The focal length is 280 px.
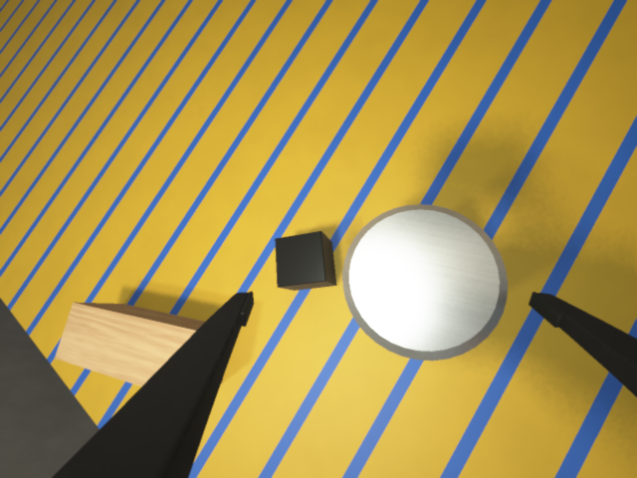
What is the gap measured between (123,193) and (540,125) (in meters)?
0.44

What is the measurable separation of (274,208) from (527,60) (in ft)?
0.87

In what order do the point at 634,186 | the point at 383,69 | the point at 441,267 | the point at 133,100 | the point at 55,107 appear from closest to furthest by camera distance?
the point at 441,267 → the point at 634,186 → the point at 383,69 → the point at 133,100 → the point at 55,107

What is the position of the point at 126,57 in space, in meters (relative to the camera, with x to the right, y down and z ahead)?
(-0.280, -0.266, 0.412)

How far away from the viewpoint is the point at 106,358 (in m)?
0.23

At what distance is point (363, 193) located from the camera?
0.858ft

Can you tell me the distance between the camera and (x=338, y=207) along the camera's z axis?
26.5 centimetres

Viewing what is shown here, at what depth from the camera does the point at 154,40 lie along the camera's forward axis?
40.3 centimetres

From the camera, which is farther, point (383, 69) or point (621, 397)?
point (383, 69)

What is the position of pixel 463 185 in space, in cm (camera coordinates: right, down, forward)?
(12.3, -4.5, 23.9)

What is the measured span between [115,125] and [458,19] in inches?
16.94

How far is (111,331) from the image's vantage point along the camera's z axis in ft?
0.79

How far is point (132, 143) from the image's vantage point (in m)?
0.36

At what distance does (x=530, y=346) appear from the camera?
0.655 feet

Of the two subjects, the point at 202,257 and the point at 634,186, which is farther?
the point at 202,257

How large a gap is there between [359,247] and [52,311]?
0.40 metres

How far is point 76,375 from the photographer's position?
30.0 centimetres
